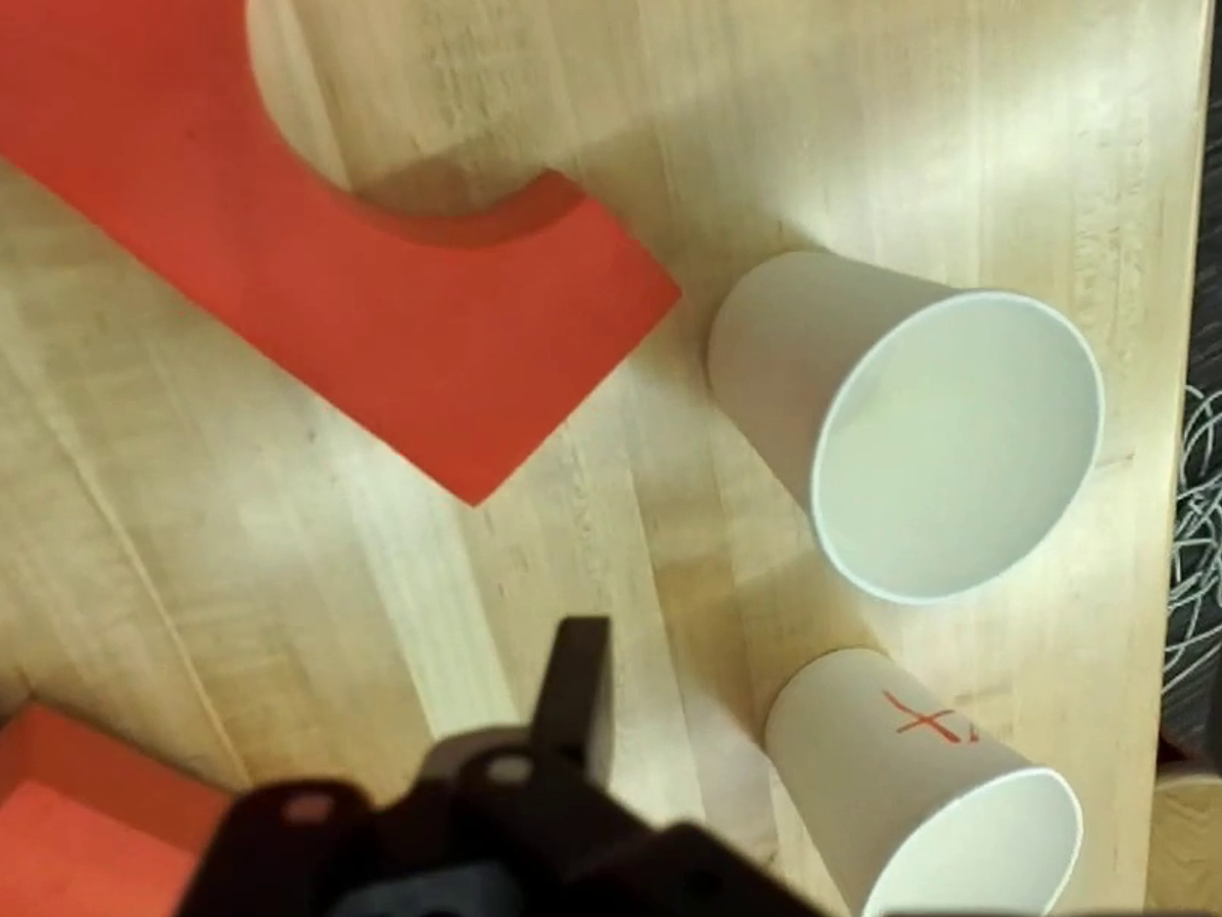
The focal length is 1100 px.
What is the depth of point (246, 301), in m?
0.230
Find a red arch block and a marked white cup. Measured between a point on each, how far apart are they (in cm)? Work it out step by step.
Red arch block: pixel (351, 321), depth ≈ 24.0 cm
Marked white cup: pixel (923, 796), depth ≈ 32.0 cm
Offset in the image plane ≈ 18.6 cm
Depth offset = 32.0 - 24.0 = 8.0 cm
Total distance = √(offset in the image plane² + depth offset²) = √(18.6² + 8.0²) = 20.2 cm
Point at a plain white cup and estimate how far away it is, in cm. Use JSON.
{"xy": [906, 427], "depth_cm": 27.4}
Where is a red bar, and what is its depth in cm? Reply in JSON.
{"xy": [66, 869], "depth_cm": 25.9}
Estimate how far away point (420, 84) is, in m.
0.260
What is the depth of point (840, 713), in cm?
36.3
